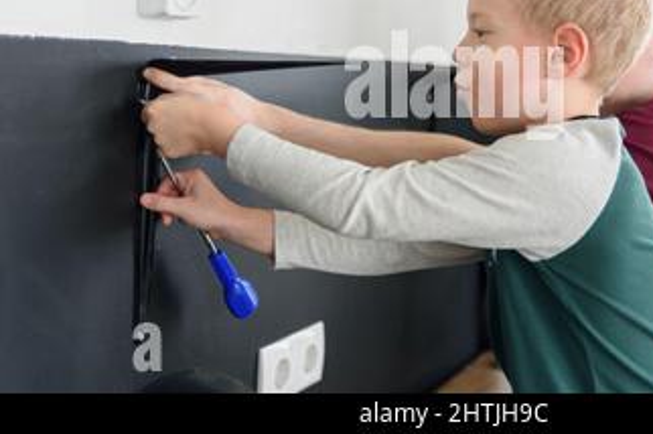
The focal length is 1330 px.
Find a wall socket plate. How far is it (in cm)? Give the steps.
Location: (293, 362)
Opposite edges: (258, 390), (325, 333)
Apparent size = sqrt((325 - 258)**2 + (390 - 333)**2) = 88 px
Actual size ~ 10.7 cm
Depth = focal length * actual size / apparent size = 1330 * 10.7 / 88 = 161.7 cm
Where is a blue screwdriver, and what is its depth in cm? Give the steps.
Location: (222, 266)
Opposite edges: (159, 151), (248, 315)
Apparent size = sqrt((248 - 159)**2 + (315 - 151)**2) = 187 px
Actual size ~ 19.2 cm
Depth = focal length * actual size / apparent size = 1330 * 19.2 / 187 = 136.6 cm
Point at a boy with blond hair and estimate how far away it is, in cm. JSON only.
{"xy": [475, 193], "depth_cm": 130.0}
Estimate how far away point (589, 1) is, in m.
1.369
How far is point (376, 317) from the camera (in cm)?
180.7
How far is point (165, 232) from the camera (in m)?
1.406
